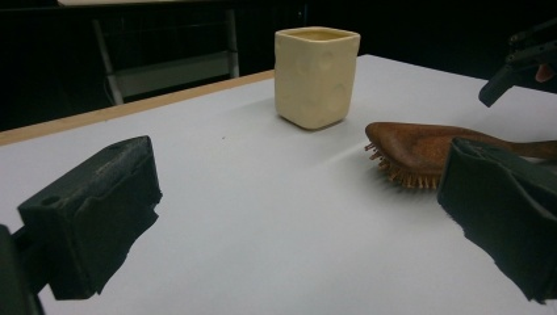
will need to grip the cream square cup at <315, 50>, how wide is it
Reply in plain English.
Approximately 9.8 cm.
Which one is closer to the lens, the wooden hairbrush at <410, 146> or the cream square cup at <315, 50>, in this image? Reply in plain English.
The wooden hairbrush is closest.
